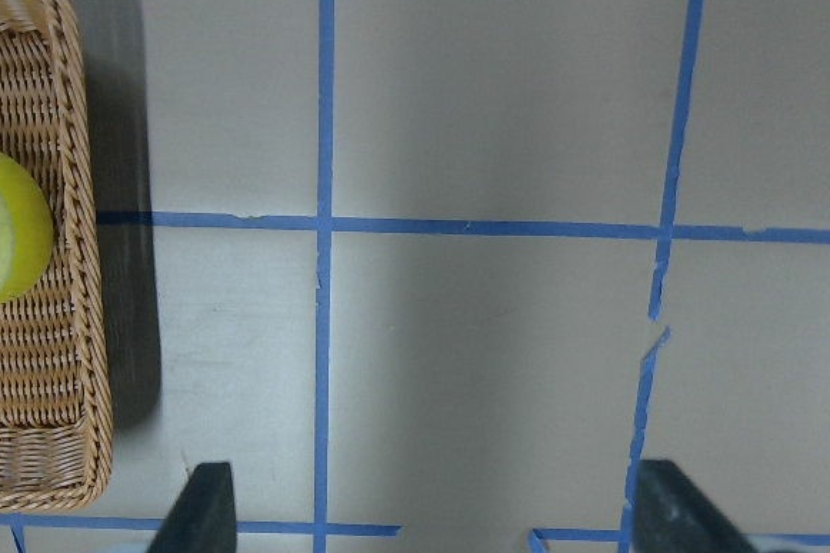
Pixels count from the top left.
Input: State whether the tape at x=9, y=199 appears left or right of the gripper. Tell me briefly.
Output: Left, no doubt.
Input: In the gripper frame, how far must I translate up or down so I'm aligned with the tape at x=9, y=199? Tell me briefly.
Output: Approximately 6.0cm up.
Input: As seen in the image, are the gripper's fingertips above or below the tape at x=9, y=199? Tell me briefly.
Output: In the image, the gripper's fingertips are below the tape at x=9, y=199.
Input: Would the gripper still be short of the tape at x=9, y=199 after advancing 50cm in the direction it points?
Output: no
